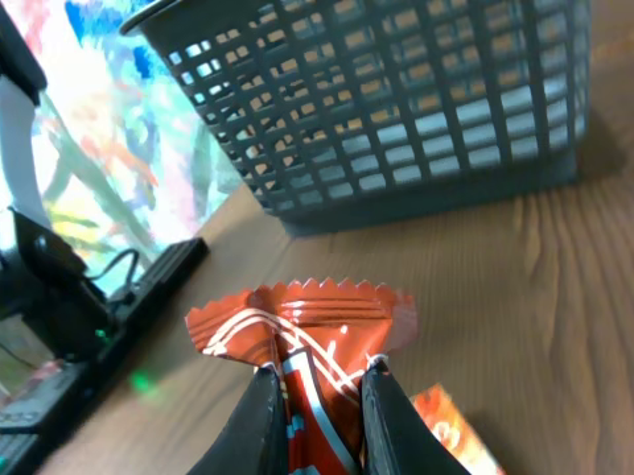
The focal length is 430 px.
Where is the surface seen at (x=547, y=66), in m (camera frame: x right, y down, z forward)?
(0.176, -0.131, 0.326)

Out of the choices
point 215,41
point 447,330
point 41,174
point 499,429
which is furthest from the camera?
point 41,174

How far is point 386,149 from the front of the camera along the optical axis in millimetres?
402

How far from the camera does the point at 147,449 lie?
317 millimetres

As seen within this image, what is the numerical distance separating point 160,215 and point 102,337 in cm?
71.5

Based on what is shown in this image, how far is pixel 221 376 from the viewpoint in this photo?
0.356 metres

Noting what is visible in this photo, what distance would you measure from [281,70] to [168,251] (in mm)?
330

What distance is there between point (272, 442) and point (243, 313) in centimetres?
4.1

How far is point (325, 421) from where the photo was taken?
0.076m

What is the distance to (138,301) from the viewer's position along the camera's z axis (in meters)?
0.479

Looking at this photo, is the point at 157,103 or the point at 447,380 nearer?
the point at 447,380

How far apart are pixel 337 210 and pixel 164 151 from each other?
2.186 ft

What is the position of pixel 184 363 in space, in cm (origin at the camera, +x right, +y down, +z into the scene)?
(-12.2, 11.6, 39.3)

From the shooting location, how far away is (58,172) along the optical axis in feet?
3.642

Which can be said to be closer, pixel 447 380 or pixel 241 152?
pixel 447 380

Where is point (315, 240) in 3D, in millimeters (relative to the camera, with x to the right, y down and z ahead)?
(-2, 4, 497)

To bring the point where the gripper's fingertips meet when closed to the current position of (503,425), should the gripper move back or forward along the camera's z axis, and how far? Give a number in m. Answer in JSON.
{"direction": "forward", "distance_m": 0.132}

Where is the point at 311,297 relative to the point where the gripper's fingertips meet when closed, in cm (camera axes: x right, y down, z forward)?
(0.0, -2.1, 0.4)

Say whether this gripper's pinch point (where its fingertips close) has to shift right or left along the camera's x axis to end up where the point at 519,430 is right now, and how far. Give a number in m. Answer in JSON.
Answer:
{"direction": "right", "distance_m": 0.106}

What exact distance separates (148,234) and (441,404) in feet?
3.499

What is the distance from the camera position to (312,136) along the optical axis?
16.39 inches

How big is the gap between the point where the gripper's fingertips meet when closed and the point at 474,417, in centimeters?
17.9

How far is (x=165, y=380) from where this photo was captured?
38.0 cm

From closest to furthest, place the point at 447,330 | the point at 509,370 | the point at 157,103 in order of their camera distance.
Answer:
the point at 509,370
the point at 447,330
the point at 157,103

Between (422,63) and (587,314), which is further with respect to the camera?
(422,63)

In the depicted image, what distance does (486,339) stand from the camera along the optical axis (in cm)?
27.9

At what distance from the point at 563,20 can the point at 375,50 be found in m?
0.136
